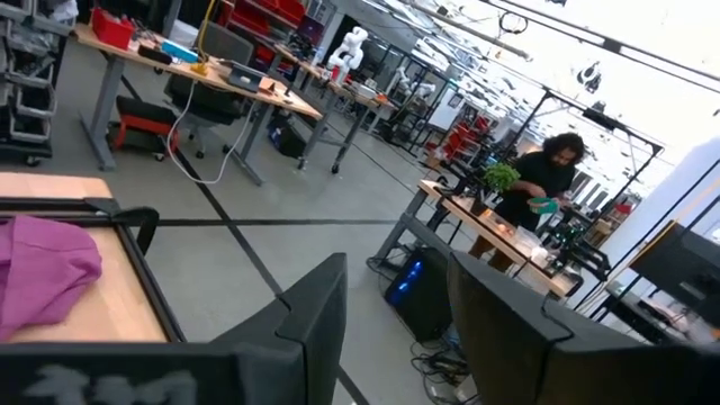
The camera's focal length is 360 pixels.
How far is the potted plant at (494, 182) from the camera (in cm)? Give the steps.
Real span: about 38.3 cm
Opposite edges: (472, 204), (510, 167)
Apparent span = sqrt((510 - 472)^2 + (204 - 167)^2) = 53 px
Distance from the camera = focal length * real span / apparent span = 360 * 38.3 / 53 = 260.2 cm
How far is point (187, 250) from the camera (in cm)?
207.6
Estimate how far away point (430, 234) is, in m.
2.730
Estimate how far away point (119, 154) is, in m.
2.537
